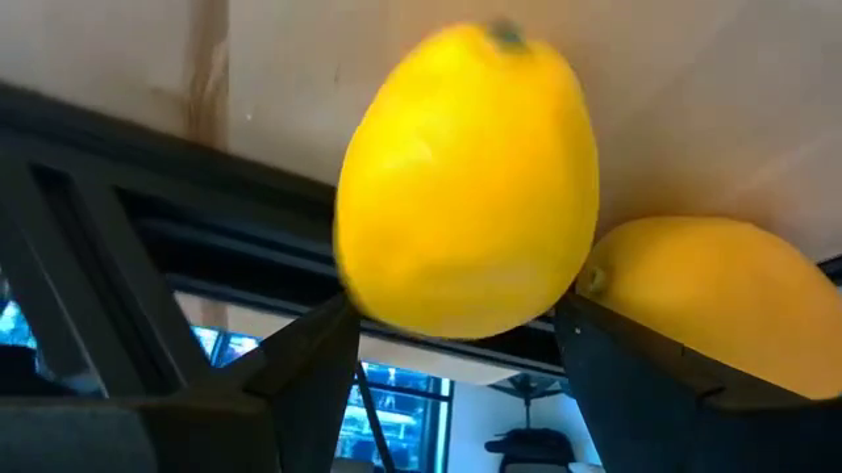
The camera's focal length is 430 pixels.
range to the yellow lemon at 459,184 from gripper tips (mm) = 46
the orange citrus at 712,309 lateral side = right
